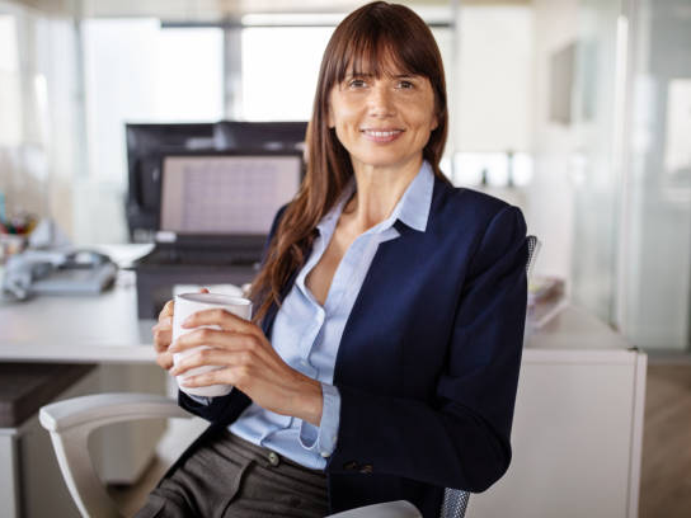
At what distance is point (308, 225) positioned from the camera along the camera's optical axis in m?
1.33

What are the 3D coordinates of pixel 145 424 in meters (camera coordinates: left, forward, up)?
(0.78, 2.65, -0.64)

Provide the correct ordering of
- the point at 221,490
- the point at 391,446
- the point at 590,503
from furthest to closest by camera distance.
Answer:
the point at 590,503 > the point at 221,490 > the point at 391,446

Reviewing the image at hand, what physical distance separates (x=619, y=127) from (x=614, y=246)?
28.0 inches

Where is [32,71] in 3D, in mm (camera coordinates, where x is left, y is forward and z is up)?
(2219, 4844, 1328)

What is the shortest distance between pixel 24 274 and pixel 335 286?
133 centimetres

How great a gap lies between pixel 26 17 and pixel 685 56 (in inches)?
171

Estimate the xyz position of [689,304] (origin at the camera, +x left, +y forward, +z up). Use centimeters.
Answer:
(-209, 416, -27)

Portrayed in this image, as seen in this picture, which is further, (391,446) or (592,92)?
(592,92)

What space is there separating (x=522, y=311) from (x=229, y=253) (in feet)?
3.37

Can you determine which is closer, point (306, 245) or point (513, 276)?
point (513, 276)

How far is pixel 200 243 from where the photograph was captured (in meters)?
1.85

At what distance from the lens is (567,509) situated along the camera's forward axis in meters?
1.52

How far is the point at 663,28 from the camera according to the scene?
394cm

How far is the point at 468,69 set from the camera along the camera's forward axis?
5.04 metres

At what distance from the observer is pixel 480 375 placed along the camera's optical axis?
984mm

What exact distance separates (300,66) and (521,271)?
4467 millimetres

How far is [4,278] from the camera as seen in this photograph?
2.08 m

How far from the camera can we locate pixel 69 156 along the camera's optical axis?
17.5 feet

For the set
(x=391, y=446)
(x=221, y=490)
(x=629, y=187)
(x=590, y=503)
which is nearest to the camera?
(x=391, y=446)

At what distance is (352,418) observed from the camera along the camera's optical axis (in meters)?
0.90

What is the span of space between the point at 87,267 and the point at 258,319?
4.37ft

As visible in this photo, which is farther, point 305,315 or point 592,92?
point 592,92
